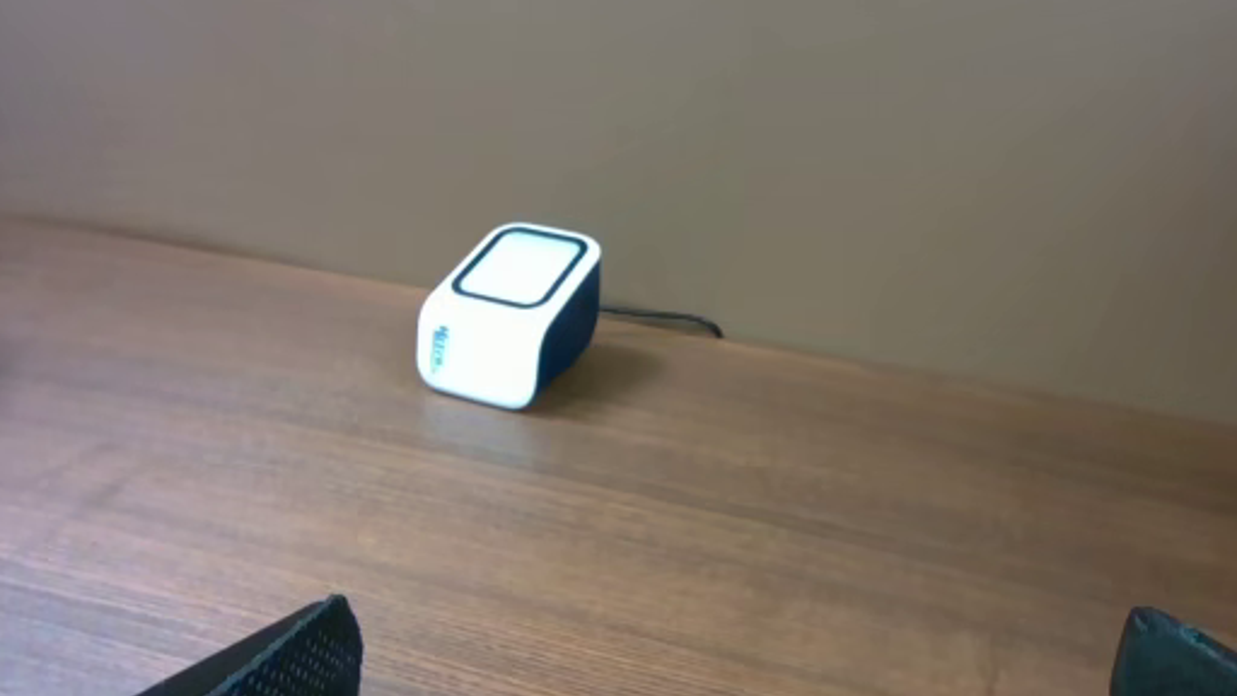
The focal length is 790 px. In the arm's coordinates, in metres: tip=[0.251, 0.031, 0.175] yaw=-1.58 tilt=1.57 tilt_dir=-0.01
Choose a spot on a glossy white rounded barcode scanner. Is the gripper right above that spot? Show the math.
Glossy white rounded barcode scanner: at (510, 312)
Where the gripper would land: below the picture
Offset right in the picture ~ -0.136 m
Offset up in the picture ~ 0.390 m
Picture right, in the arm's axes = (cos(yaw), sin(yaw)) = (cos(-1.58), sin(-1.58)) = (-0.009, -1.000)
Picture up, in the arm's axes = (-sin(yaw), cos(yaw)) = (1.000, -0.009)
Move = offset right * picture right + offset up * picture up = -0.136 * (-0.009, -1.000) + 0.390 * (1.000, -0.009) = (0.391, 0.132) m
Goal = tip + move = (0.251, 0.031) + (0.391, 0.132) = (0.642, 0.163) m
Distance to move = sqrt(0.391**2 + 0.132**2) = 0.413 m
Lined up (within 0.02 m)? 0.413 >= 0.02, so no
